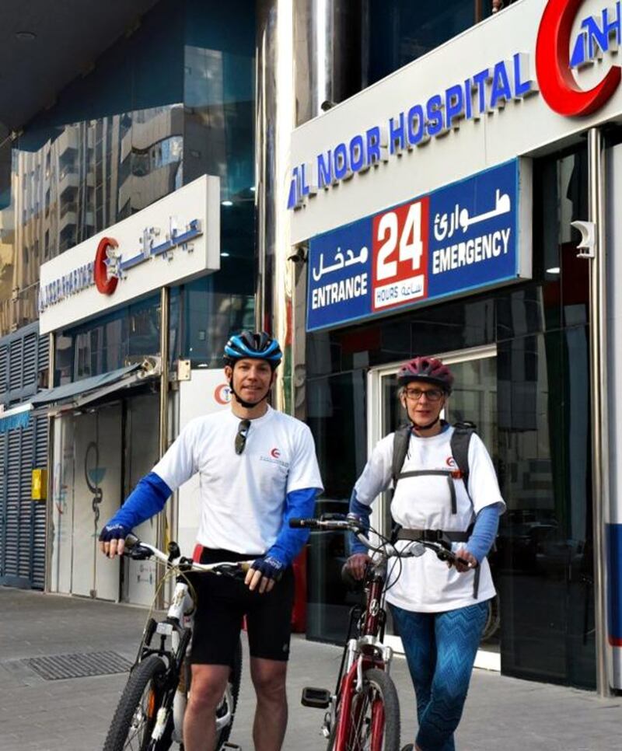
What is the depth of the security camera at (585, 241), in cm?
783.6
